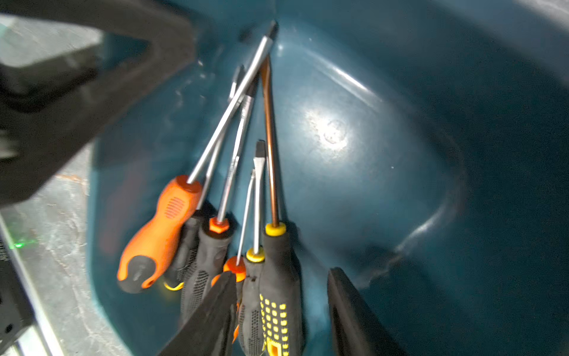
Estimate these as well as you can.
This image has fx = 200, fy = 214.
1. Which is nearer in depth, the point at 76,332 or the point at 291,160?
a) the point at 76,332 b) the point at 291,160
b)
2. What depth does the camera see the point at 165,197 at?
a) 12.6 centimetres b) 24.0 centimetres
a)
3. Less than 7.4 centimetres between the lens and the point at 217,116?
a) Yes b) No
b)
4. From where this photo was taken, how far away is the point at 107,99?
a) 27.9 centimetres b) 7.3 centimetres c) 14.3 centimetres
b)
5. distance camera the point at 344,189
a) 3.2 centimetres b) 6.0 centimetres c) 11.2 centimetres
c)
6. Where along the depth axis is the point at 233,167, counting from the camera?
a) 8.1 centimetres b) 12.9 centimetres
b)
